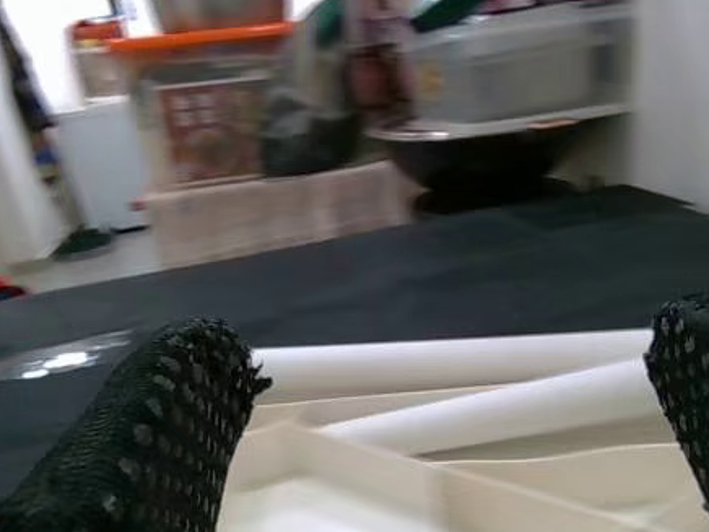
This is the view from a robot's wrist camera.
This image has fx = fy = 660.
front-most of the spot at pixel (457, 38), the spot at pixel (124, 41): the spot at pixel (457, 38)
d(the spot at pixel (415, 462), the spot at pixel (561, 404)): 3.3 inches
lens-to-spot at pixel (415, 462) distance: 12.1 inches
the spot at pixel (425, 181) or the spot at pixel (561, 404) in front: the spot at pixel (561, 404)
